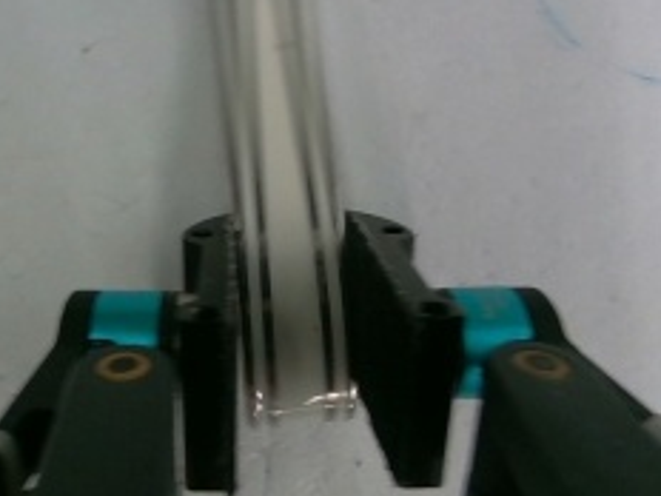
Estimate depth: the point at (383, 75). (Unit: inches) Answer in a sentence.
The point at (383, 75) appears at a camera distance of 4.4 inches.
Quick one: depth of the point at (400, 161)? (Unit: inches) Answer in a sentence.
The point at (400, 161) sits 4.5 inches from the camera.
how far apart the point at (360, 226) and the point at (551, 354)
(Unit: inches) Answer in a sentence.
The point at (360, 226) and the point at (551, 354) sit about 1.2 inches from each other.
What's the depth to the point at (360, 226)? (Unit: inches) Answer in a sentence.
From the look of it, the point at (360, 226) is 3.5 inches from the camera.
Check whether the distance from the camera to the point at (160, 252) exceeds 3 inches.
yes
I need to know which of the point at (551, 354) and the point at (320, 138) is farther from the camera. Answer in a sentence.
Of the point at (551, 354) and the point at (320, 138), the more distant from the viewpoint is the point at (320, 138).
